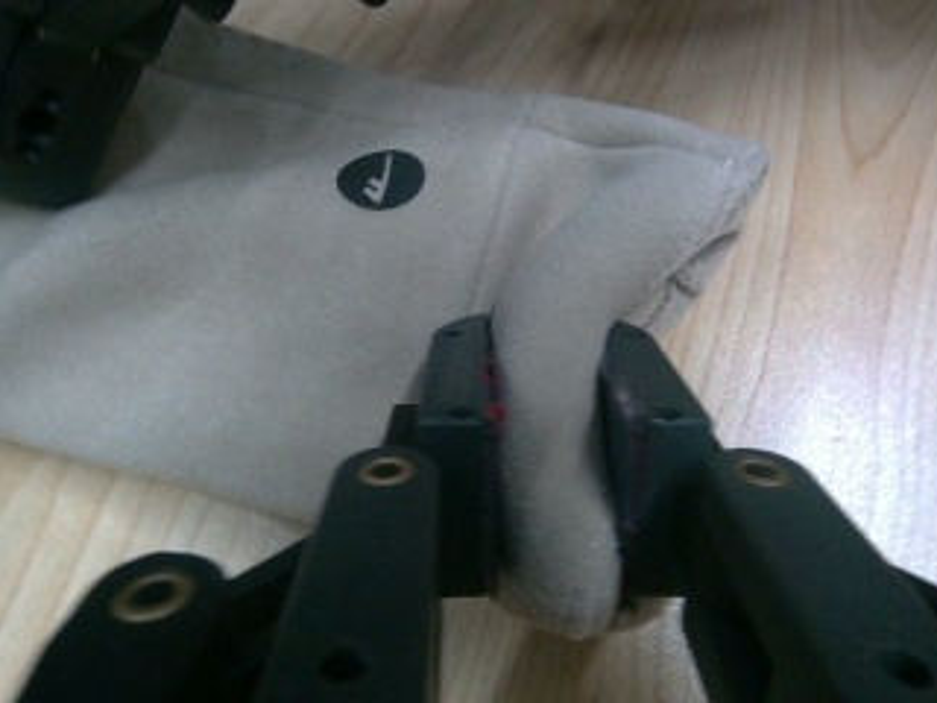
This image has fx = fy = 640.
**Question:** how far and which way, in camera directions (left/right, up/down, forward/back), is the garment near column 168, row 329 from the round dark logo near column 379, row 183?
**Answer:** 35 mm left, 30 mm down, 16 mm back

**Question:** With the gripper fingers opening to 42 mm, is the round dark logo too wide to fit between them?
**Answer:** no

